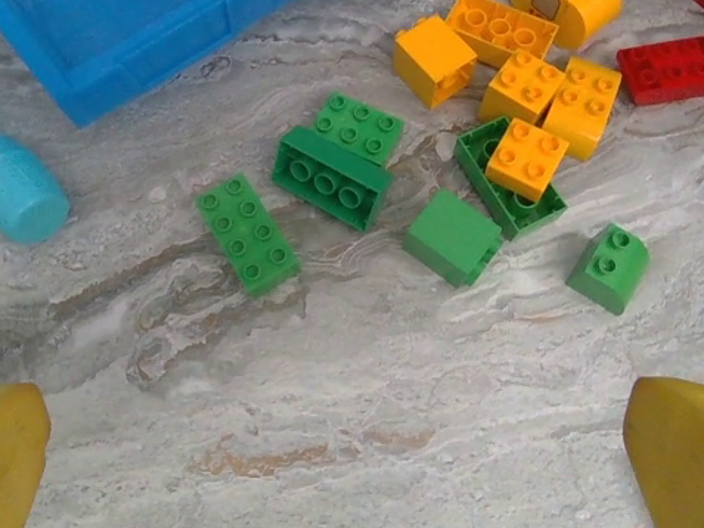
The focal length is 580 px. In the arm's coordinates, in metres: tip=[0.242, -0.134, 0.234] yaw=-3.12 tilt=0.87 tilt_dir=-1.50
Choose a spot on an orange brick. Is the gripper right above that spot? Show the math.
Orange brick: pixel (526, 157)
Spot straight below the gripper: (360, 441)
Offset right in the image ≈ 0.090 m
Offset up in the image ≈ 0.136 m
Image right, in the arm's axes = (cos(yaw), sin(yaw)) = (cos(-3.12), sin(-3.12)) = (-1.000, -0.022)
Image up, in the arm's axes = (-sin(yaw), cos(yaw)) = (0.022, -1.000)
Move = offset right × image right + offset up × image up = 0.090 × (-1.000, -0.022) + 0.136 × (0.022, -1.000) = (-0.087, -0.138) m
New position = tip + move = (0.242, -0.134) + (-0.087, -0.138) = (0.155, -0.272) m
Length of the move = √((-0.087)² + (-0.138)²) = 0.163 m
Lined up (within 0.02 m)? 0.163 ≥ 0.02, so no
